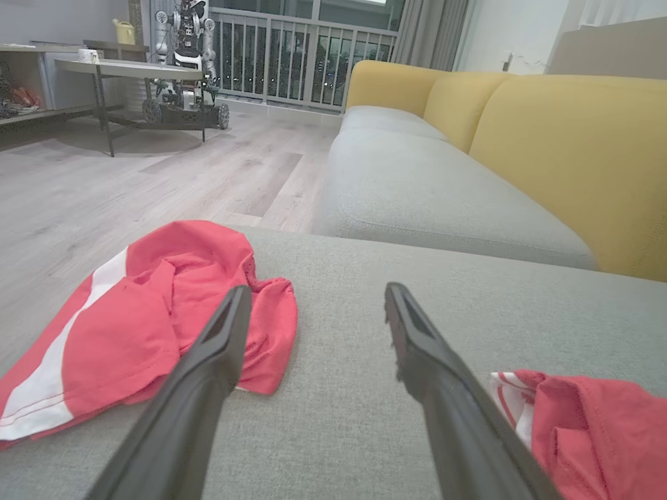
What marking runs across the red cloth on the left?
A white stripe.
If I'm looking through this camera, how far away is the spot at pixel <635, 437> in m? Number only.
0.193
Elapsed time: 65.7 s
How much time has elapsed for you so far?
65.7 s
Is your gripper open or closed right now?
It's open.
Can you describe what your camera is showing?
Your gripper is over a grey surface with red and white cloth items on its left and right, in a room with a yellow and grey sofa, a round table and a railing by the window.
I want to know how far the spot at <430, 45> is from the camera. In m, please. Number only.
3.398
